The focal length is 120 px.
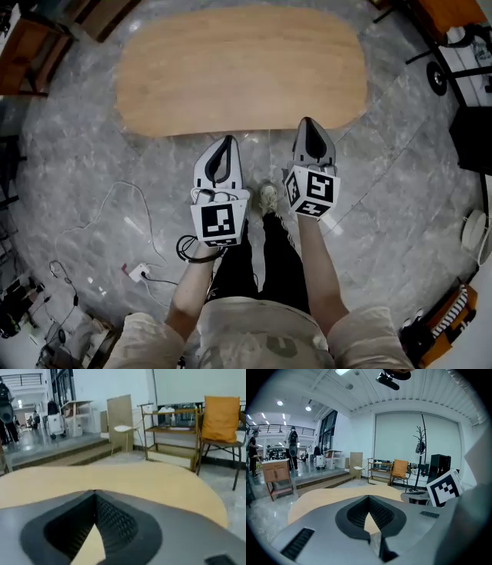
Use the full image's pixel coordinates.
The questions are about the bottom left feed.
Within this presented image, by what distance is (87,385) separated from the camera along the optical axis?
2.323 m

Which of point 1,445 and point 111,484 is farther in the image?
point 1,445

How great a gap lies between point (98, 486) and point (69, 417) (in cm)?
257.7

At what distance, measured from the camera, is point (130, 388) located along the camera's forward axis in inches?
66.27

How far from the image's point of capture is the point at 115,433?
2276 millimetres

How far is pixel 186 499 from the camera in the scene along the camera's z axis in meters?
0.386

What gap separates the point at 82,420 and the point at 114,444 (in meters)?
1.200

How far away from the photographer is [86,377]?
88.02 inches

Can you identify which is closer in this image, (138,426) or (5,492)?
(5,492)

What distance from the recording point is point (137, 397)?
1692 mm

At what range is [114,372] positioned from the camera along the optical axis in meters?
1.720

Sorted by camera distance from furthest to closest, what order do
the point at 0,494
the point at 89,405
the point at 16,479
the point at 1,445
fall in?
the point at 89,405 > the point at 1,445 > the point at 16,479 > the point at 0,494

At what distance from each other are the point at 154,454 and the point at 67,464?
122.5 cm

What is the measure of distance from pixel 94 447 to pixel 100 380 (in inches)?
59.52

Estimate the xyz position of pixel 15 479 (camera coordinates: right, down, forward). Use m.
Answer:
(-0.572, 0.112, 0.487)

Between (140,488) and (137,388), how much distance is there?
1.748m

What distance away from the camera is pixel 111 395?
2000 millimetres

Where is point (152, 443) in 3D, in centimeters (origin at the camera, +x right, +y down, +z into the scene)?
(47.5, -35.4, 184.9)

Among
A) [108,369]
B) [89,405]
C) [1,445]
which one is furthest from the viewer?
[89,405]

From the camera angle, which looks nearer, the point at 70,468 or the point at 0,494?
the point at 0,494

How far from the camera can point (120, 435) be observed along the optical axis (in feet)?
7.226

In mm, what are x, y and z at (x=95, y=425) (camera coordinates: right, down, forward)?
(-609, -927, 2486)

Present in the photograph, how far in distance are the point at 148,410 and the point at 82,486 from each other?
1292 millimetres
